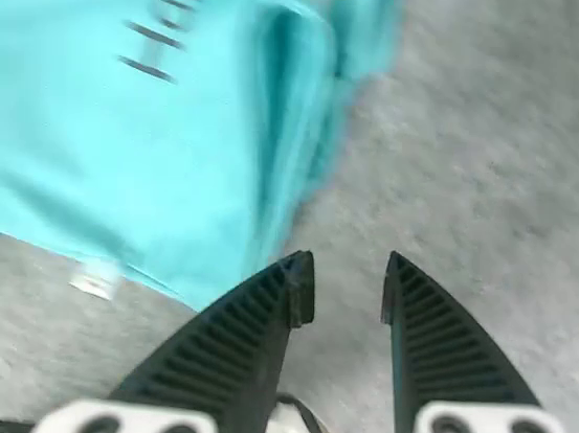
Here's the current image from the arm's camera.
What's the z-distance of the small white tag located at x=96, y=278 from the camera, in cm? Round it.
~24 cm
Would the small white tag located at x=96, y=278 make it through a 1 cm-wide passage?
Nope
